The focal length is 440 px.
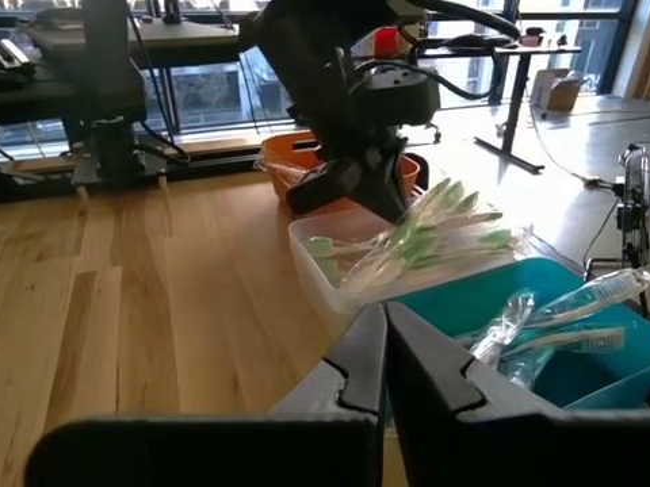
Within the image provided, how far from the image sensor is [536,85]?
403.2 centimetres

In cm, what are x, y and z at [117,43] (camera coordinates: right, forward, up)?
(-25.6, 55.0, 24.7)

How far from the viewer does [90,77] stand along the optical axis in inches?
22.23

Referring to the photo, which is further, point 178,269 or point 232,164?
point 232,164

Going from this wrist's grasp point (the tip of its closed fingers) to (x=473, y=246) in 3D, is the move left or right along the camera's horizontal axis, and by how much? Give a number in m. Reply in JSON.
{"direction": "right", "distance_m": 0.110}

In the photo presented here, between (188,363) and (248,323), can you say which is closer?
(188,363)

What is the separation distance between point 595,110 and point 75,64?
4.76 m

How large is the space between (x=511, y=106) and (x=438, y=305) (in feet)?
10.56

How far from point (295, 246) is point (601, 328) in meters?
0.25

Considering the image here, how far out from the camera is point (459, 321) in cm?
35.3

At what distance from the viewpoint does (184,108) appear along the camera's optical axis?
3480 millimetres

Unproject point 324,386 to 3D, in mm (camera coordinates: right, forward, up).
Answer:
(0, 64, -21)

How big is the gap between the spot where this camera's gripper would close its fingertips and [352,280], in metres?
0.24

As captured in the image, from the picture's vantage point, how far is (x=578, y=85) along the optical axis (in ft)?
13.02

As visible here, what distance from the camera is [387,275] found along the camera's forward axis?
360 mm

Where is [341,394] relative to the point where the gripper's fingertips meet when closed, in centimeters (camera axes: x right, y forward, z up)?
(-1.4, -4.6, -0.3)

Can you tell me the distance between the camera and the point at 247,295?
17.13 inches

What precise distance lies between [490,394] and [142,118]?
26.19 inches

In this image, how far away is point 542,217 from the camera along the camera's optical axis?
2380mm

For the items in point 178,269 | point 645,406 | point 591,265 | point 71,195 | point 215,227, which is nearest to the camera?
point 645,406

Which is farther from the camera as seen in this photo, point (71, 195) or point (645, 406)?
point (71, 195)

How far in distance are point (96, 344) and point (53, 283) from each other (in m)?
0.12

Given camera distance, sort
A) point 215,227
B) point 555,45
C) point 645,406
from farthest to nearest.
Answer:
point 555,45, point 215,227, point 645,406

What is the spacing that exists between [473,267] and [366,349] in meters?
0.30

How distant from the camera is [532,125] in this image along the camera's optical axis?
12.444 ft

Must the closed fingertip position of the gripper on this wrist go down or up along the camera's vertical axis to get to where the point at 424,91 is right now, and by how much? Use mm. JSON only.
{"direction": "up", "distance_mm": 132}

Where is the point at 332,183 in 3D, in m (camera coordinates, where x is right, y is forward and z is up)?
(0.006, 0.316, 0.043)
